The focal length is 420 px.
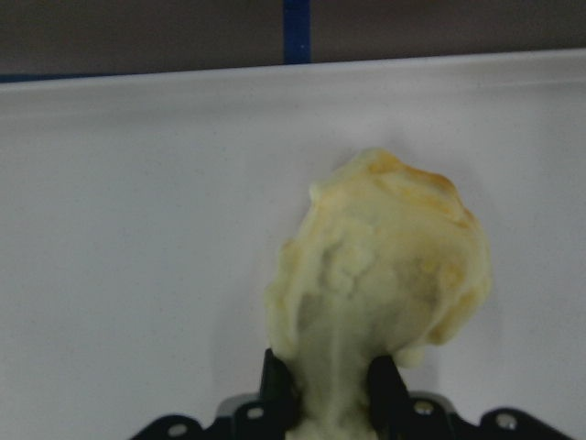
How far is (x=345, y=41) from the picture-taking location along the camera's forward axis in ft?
0.53

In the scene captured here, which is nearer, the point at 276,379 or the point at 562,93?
the point at 276,379

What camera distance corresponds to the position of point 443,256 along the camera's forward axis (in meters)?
0.13

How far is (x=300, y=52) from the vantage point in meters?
0.16

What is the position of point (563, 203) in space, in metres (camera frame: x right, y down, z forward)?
(0.109, -0.005, 0.173)

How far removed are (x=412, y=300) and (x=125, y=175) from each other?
11.3cm

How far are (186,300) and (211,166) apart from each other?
5.4 cm

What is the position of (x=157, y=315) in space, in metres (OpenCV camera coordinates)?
(-0.056, 0.039, 0.168)

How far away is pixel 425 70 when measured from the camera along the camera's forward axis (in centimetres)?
16.2

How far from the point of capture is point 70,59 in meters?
0.15

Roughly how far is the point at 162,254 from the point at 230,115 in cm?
6.0

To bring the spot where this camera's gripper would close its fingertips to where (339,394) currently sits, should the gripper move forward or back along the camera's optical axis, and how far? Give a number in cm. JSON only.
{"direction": "back", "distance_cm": 3.0}

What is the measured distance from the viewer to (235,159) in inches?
6.38

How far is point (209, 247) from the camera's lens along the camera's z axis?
166 millimetres

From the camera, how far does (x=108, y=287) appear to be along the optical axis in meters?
0.17

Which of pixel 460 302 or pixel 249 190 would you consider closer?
pixel 460 302

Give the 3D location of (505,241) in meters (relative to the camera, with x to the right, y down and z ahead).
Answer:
(0.085, 0.010, 0.174)

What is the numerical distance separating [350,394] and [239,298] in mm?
60

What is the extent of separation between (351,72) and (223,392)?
0.450 ft

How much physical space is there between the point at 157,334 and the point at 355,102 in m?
0.12

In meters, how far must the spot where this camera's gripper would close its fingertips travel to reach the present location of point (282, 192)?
0.07

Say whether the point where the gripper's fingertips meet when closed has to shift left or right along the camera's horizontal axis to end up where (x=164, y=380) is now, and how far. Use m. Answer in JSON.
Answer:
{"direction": "left", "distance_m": 0.065}

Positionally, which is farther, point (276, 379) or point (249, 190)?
point (249, 190)

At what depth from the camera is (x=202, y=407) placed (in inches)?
6.86

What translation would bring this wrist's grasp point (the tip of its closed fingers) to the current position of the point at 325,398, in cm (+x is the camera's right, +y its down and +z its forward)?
(-0.3, -0.5, -3.0)
